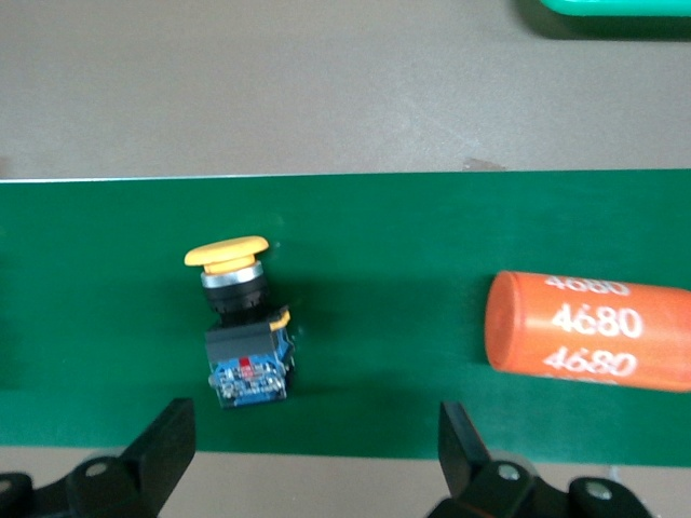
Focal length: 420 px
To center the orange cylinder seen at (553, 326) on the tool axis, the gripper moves 9.3 centimetres to the right and 3.3 centimetres up.
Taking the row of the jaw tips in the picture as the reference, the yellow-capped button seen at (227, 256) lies above it.
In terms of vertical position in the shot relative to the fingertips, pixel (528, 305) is further up.
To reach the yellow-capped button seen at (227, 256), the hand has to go left.
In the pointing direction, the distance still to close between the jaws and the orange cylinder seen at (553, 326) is 0.5 centimetres.
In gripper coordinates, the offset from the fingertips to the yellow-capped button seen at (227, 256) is 4.4 centimetres to the left, 5.8 centimetres up and 3.5 centimetres forward.
